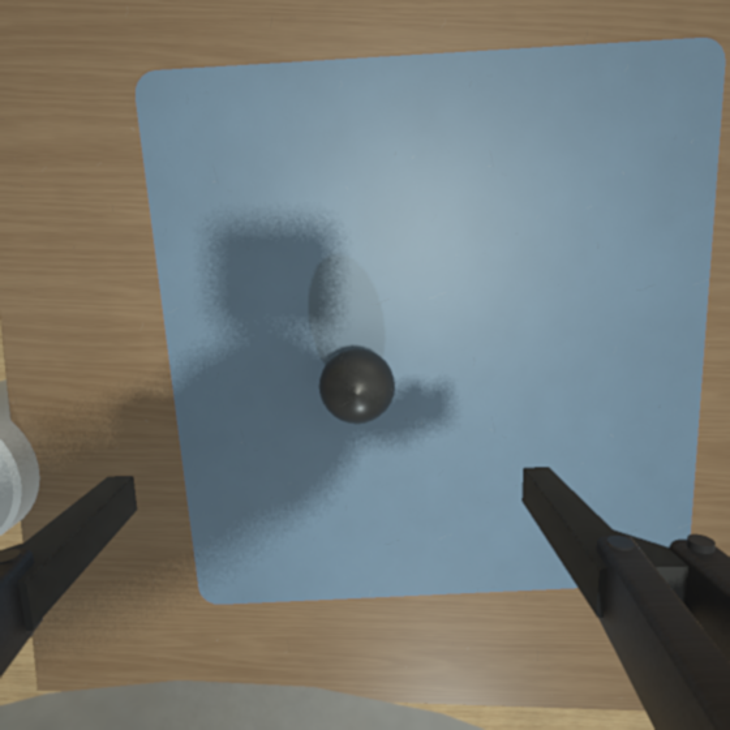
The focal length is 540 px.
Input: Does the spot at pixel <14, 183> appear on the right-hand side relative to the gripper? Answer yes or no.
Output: No
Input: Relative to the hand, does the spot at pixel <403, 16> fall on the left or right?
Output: right
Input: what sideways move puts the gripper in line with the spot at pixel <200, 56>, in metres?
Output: Roughly 0.08 metres to the left.
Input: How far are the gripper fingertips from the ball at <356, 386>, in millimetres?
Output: 140 millimetres away.
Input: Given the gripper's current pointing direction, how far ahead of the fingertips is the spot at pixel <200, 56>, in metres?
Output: Approximately 0.18 metres.
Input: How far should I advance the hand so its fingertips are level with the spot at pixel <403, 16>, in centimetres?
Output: I'd say 18 centimetres.
